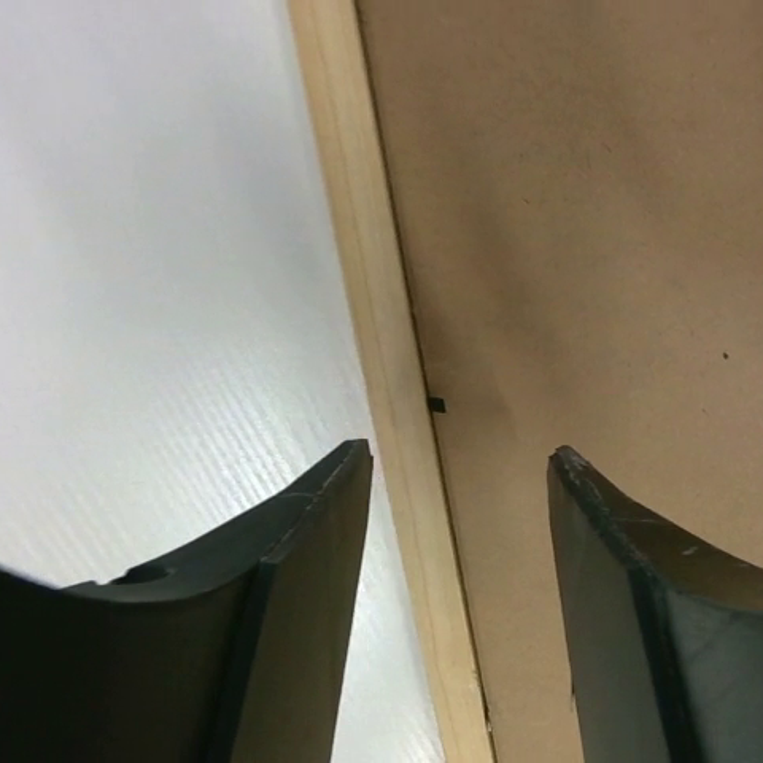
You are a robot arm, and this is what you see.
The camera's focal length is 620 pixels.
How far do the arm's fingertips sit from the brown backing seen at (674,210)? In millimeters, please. 86 millimeters
